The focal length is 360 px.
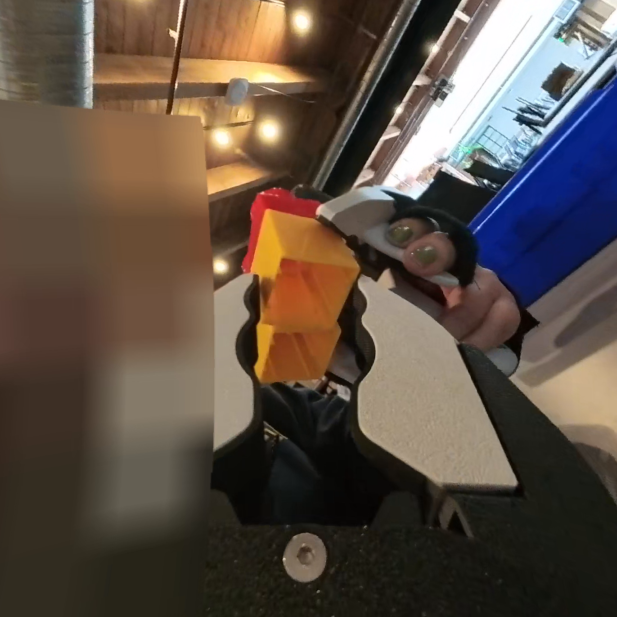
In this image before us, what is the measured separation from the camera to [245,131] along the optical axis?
444.2 cm

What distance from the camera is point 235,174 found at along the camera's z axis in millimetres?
4547

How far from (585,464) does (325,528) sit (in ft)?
0.161

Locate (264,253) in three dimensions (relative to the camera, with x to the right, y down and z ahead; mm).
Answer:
(-17, -22, 141)

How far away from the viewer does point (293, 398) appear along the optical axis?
42.2 centimetres

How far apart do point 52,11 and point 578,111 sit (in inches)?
78.20

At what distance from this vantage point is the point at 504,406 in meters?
0.076

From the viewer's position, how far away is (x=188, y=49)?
3.100 metres

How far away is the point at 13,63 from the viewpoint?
153.8 cm

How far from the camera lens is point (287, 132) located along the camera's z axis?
4.905 metres

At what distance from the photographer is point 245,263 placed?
17.5cm

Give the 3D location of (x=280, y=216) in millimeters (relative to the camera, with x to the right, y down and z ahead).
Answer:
(-12, -38, 148)

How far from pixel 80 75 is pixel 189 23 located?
1.700 meters

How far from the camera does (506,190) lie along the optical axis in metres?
0.537

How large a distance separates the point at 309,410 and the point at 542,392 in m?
0.234

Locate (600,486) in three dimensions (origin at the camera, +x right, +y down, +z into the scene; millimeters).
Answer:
(49, 30, 62)
